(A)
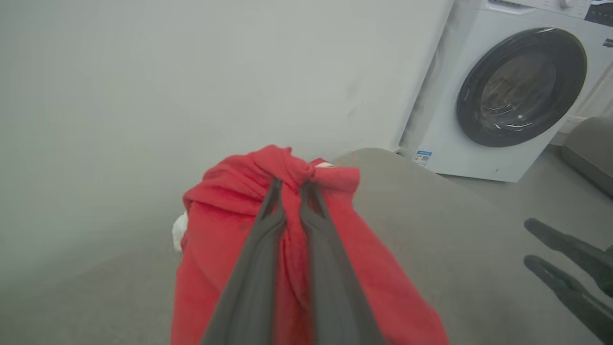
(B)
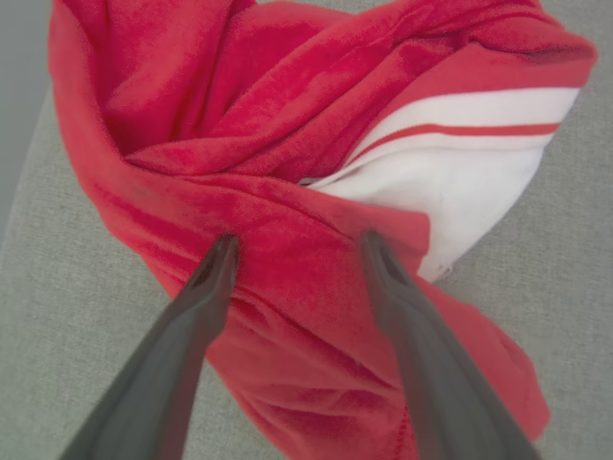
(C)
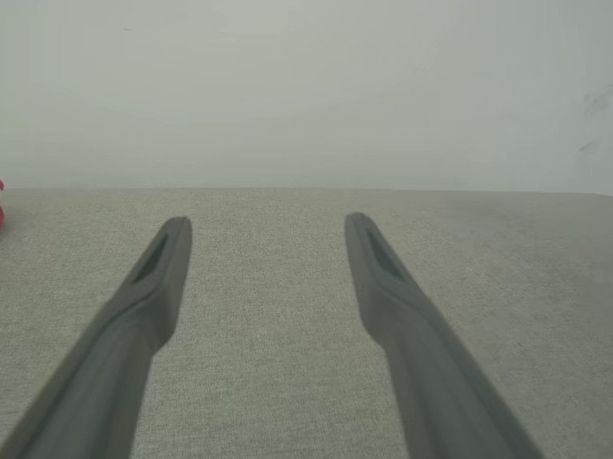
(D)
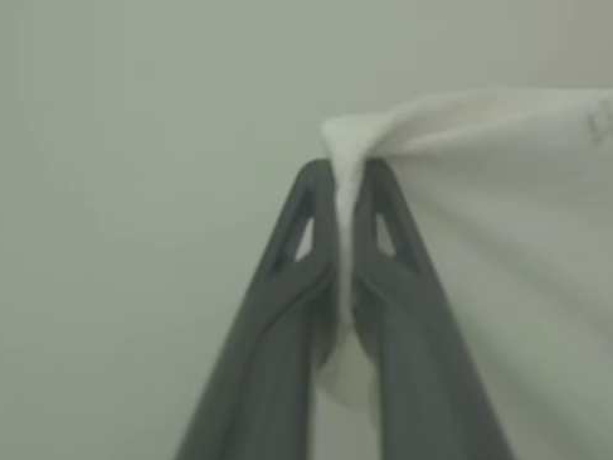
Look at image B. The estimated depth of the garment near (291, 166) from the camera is 115 mm.
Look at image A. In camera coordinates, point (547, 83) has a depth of 771 mm.
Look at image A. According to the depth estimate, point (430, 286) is 314 mm from the camera.
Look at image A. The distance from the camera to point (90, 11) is 288 mm.
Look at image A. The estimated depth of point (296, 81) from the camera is 554 mm.
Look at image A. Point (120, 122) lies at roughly 372 mm from the camera.
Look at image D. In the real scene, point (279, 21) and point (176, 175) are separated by 78 mm, point to point.
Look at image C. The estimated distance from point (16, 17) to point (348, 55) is 458 mm.
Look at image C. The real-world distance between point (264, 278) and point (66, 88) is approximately 436 mm.
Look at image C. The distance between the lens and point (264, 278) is 312 mm.
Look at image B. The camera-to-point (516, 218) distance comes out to 146 mm.
